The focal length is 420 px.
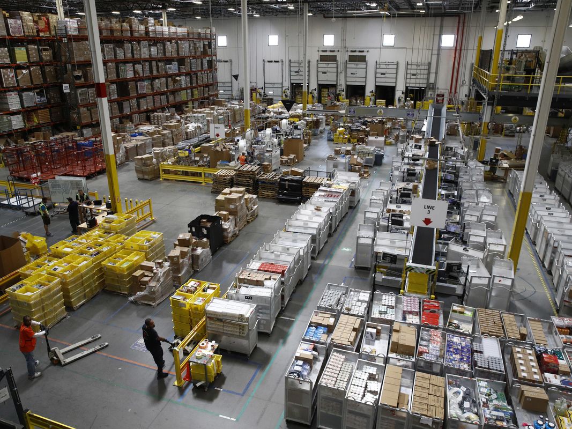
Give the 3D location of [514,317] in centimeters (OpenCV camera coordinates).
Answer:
(473, 214, 883)

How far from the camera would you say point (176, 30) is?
33.0 meters

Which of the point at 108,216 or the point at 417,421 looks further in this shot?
the point at 108,216

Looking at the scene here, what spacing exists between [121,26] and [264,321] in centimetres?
2552

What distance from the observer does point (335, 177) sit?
17679 mm

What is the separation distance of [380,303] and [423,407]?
2.94 metres

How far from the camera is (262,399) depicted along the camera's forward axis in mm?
7873

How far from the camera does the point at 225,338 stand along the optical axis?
8.91 m

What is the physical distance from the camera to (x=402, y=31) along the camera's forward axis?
3806 cm

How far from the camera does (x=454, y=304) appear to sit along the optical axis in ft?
30.8

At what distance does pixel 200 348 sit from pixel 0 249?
7.21 m

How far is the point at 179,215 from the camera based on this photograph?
16.1m

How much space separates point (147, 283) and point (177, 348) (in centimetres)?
315

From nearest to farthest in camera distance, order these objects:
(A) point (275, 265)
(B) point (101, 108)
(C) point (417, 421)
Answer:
(C) point (417, 421), (A) point (275, 265), (B) point (101, 108)

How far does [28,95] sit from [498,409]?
25702 mm

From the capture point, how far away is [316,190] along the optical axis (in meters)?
17.1

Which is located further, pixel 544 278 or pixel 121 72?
pixel 121 72

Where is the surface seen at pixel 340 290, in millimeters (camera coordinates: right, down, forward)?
(1251, 1755, 9789)

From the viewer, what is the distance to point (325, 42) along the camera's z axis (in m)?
41.1

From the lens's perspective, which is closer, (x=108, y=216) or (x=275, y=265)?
(x=275, y=265)

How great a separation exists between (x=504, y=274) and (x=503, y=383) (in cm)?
434

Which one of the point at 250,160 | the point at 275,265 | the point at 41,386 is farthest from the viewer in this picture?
the point at 250,160

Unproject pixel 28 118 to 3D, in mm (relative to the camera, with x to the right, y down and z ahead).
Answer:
(-14500, -5423, 23516)
